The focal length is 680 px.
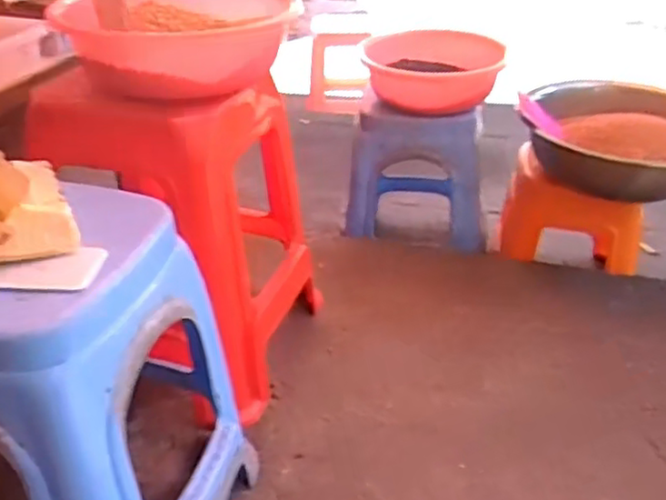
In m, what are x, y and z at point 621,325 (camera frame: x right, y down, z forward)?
(0.546, 0.144, 1.292)

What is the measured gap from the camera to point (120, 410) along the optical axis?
0.638 metres

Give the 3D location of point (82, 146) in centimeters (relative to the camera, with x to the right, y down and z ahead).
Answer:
(-32.8, -13.5, 89.8)

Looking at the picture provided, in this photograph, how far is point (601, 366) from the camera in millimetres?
1173

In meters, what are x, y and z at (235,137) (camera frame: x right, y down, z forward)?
(-0.130, -0.150, 0.918)

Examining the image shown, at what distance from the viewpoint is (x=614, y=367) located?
1.190 metres

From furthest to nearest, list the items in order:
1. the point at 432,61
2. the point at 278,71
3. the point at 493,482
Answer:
the point at 278,71, the point at 432,61, the point at 493,482

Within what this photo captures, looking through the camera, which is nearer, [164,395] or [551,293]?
[164,395]

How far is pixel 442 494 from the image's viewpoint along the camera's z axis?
0.931 m

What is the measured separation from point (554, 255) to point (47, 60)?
53.24 inches

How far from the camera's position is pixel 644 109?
154.6 cm

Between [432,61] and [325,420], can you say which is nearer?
[325,420]

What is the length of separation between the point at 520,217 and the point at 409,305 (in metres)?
0.428

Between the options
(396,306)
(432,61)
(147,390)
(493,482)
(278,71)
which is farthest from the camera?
(278,71)

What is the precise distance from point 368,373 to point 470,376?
0.541 feet

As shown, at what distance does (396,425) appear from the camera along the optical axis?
104.3 cm

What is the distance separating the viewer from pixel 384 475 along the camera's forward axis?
956 mm

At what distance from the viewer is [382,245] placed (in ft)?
4.903

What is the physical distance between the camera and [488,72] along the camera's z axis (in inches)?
56.69

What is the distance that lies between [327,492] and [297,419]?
0.145m

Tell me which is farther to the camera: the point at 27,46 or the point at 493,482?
the point at 27,46

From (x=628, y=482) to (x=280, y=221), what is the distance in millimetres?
686

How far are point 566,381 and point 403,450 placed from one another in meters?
0.312
